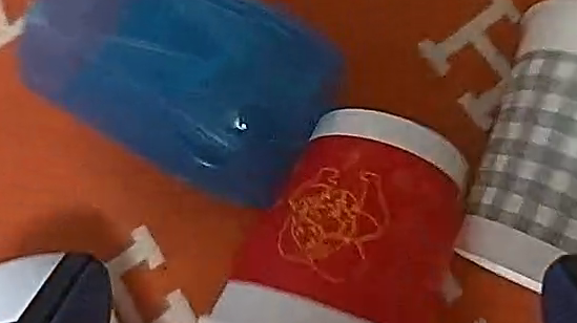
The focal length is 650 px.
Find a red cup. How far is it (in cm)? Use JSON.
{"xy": [335, 288], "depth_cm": 16.8}
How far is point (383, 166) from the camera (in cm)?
19.0
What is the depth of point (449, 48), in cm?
26.7
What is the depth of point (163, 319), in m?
0.228
